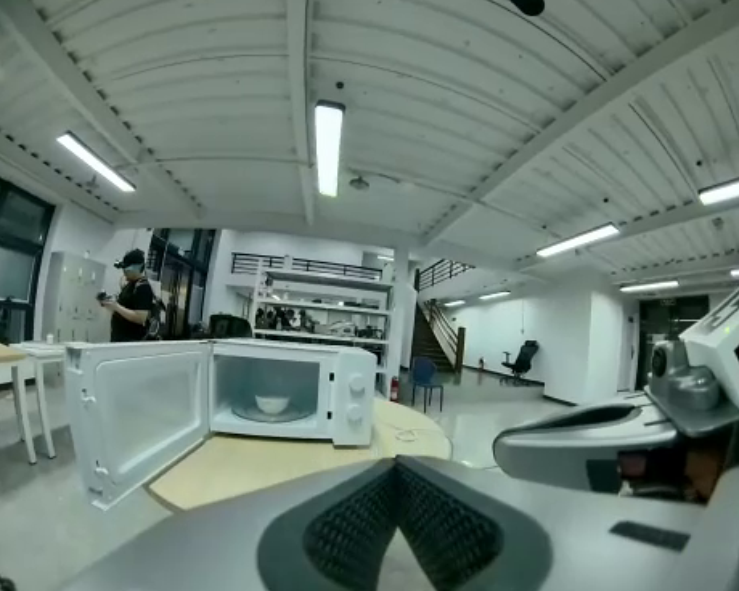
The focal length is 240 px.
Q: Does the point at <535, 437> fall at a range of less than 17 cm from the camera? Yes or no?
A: Yes.
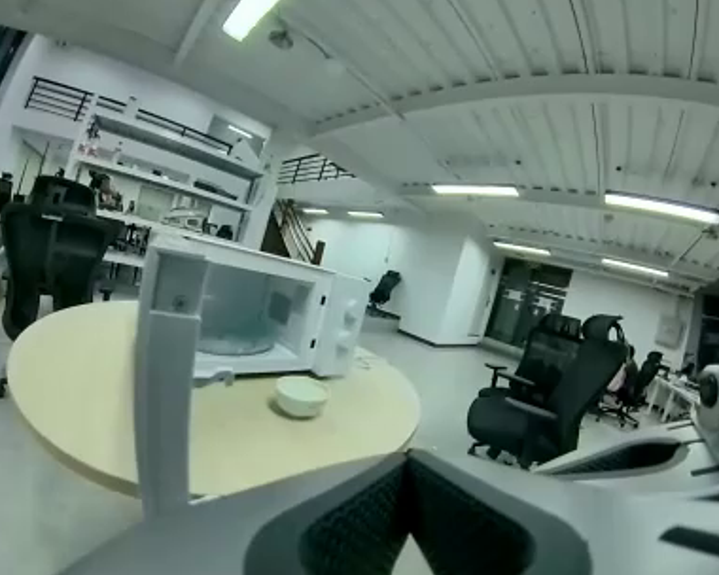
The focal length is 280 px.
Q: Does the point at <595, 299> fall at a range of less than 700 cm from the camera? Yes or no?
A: Yes.
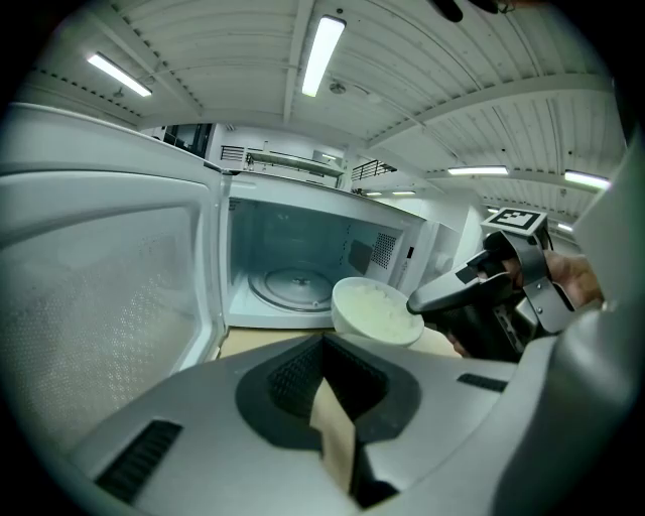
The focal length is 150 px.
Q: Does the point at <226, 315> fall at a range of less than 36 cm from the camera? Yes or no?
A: Yes.
